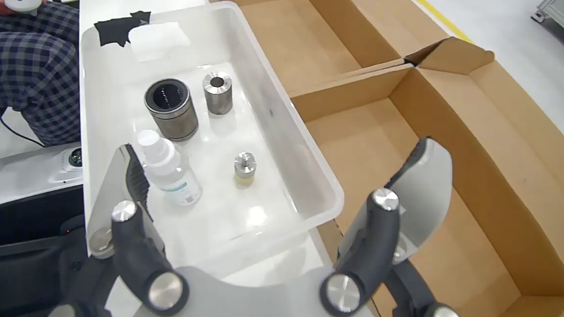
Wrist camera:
Input: gripper aperture needed for the smaller metal cylinder at pixel 217,83?
Output: 0.035 meters
Input: Could you tell me how long the smaller metal cylinder at pixel 217,83 is in the real world?
Output: 0.059 meters
